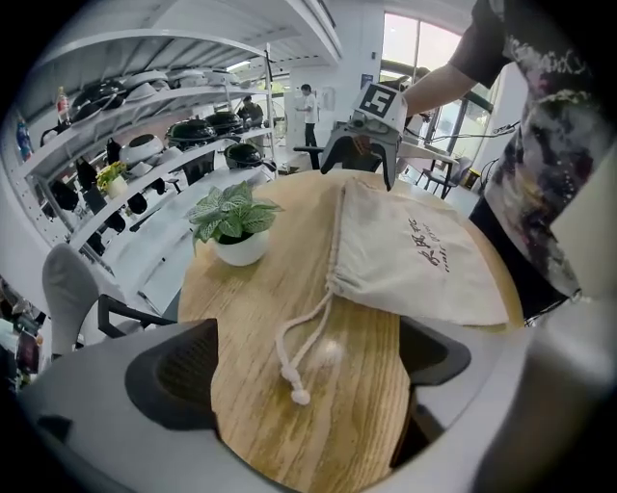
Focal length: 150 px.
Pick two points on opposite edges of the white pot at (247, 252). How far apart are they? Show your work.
Actual span ≈ 5.3 cm
Edge pixels: (218, 255), (267, 245)
Apparent span = √((267 − 218)² + (255 − 245)²) = 50 px
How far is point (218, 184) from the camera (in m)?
1.199
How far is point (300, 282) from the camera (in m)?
0.153
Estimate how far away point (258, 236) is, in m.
0.139
